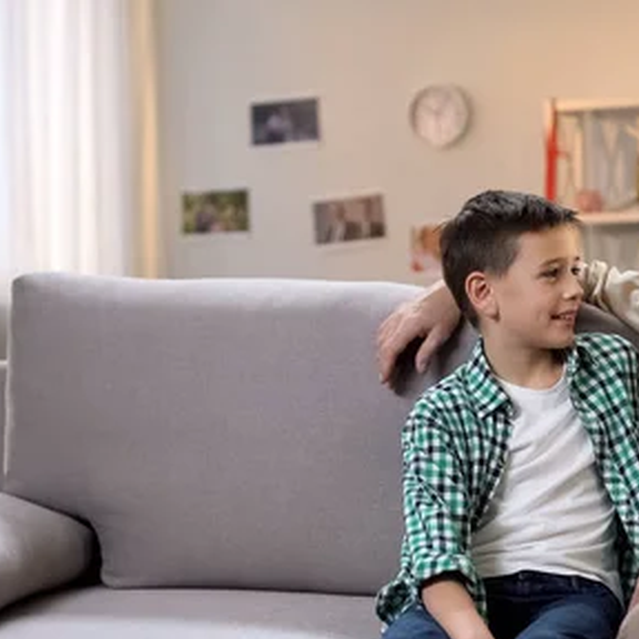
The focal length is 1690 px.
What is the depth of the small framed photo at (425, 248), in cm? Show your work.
Endpoints: (428, 223), (423, 274)
Actual size ≈ 16.3 cm
Size in pixels = sqrt((428 - 423)^2 + (274 - 223)^2) = 51 px
Distance from the camera = focal length * actual size / size in pixels = 1690 * 16.3 / 51 = 540.1 cm
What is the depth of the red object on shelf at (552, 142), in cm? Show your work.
Endpoints: (553, 98), (551, 199)
Actual size ≈ 31.2 cm
Size in pixels = sqrt((553 - 551)^2 + (199 - 98)^2) = 101 px
Distance from the camera = focal length * actual size / size in pixels = 1690 * 31.2 / 101 = 522.1 cm
